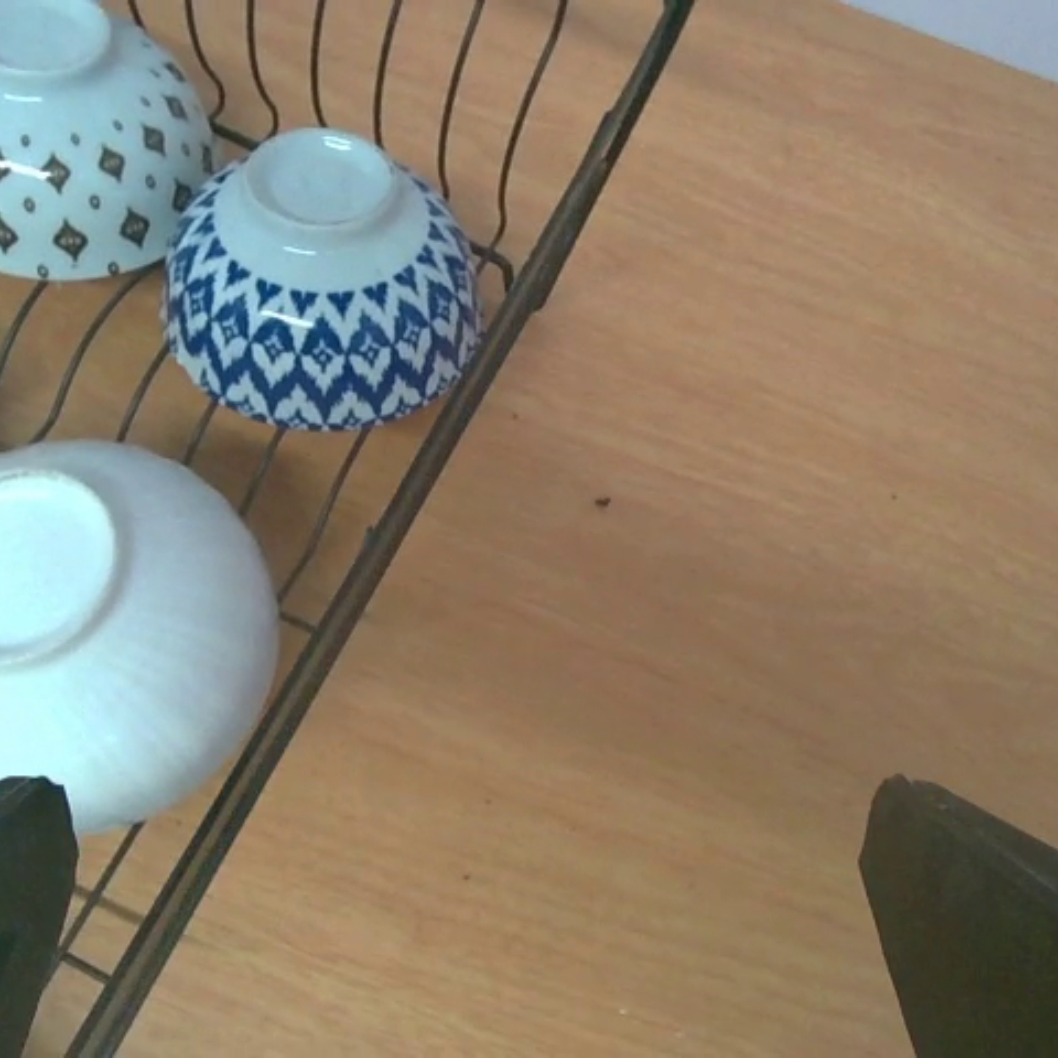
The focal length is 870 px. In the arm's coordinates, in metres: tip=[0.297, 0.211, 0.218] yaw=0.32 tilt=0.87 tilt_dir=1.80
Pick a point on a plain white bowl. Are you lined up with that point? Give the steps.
Plain white bowl: pixel (69, 611)
Going straight down, the gripper lands at: (407, 880)
Gap right in the picture ≈ -0.088 m
Gap up in the picture ≈ 0.059 m
Picture right, in the arm's axes = (cos(yaw), sin(yaw)) = (cos(0.32), sin(0.32)) = (0.949, 0.315)
Picture up, in the arm's axes = (-sin(yaw), cos(yaw)) = (-0.315, 0.949)
Move = gap right × picture right + gap up × picture up = -0.088 × (0.949, 0.315) + 0.059 × (-0.315, 0.949) = (-0.102, 0.028) m
New position = tip + move = (0.297, 0.211) + (-0.102, 0.028) = (0.195, 0.239) m
Distance to move = √((-0.102)² + 0.028²) = 0.106 m
Lined up (within 0.02 m)? 0.106 ≥ 0.02, so no
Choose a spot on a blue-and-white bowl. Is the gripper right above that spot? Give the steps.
Blue-and-white bowl: pixel (325, 309)
Going straight down, the gripper lands at: (407, 880)
Gap right in the picture ≈ -0.033 m
Gap up in the picture ≈ 0.159 m
Picture right, in the arm's axes = (cos(yaw), sin(yaw)) = (cos(0.32), sin(0.32)) = (0.949, 0.315)
Picture up, in the arm's axes = (-sin(yaw), cos(yaw)) = (-0.315, 0.949)
Move = gap right × picture right + gap up × picture up = -0.033 × (0.949, 0.315) + 0.159 × (-0.315, 0.949) = (-0.081, 0.140) m
New position = tip + move = (0.297, 0.211) + (-0.081, 0.140) = (0.216, 0.351) m
Distance to move = √((-0.081)² + 0.140²) = 0.162 m
Lined up (within 0.02 m)? 0.162 ≥ 0.02, so no
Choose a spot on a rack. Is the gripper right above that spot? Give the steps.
Rack: pixel (309, 60)
Going straight down, the gripper lands at: (407, 880)
Gap right in the picture ≈ -0.058 m
Gap up in the picture ≈ 0.360 m
Picture right, in the arm's axes = (cos(yaw), sin(yaw)) = (cos(0.32), sin(0.32)) = (0.949, 0.315)
Picture up, in the arm's axes = (-sin(yaw), cos(yaw)) = (-0.315, 0.949)
Move = gap right × picture right + gap up × picture up = -0.058 × (0.949, 0.315) + 0.360 × (-0.315, 0.949) = (-0.168, 0.323) m
New position = tip + move = (0.297, 0.211) + (-0.168, 0.323) = (0.129, 0.534) m
Distance to move = √((-0.168)² + 0.323²) = 0.364 m
Lined up (within 0.02 m)? 0.364 ≥ 0.02, so no
